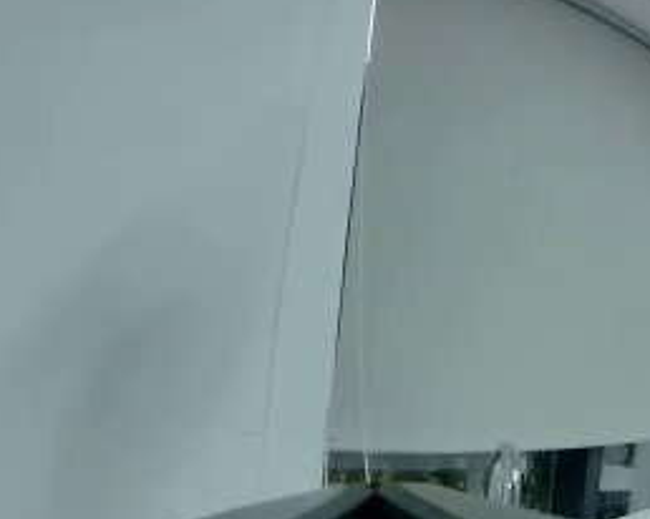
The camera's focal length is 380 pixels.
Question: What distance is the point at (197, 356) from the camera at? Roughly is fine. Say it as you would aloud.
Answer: five hundred fifty-five millimetres

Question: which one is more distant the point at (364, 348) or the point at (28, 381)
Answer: the point at (364, 348)

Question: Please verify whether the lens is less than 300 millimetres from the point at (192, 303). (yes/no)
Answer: no

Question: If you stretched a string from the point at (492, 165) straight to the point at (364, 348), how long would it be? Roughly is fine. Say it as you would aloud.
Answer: five hundred sixty-seven millimetres

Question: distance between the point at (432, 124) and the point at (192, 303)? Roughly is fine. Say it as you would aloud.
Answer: six hundred ninety-seven millimetres

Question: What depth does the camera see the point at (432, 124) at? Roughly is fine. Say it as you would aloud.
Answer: nine hundred three millimetres

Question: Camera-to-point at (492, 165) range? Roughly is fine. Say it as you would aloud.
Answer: eight hundred ninety-eight millimetres

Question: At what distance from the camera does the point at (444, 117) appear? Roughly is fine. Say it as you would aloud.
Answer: nine hundred fourteen millimetres

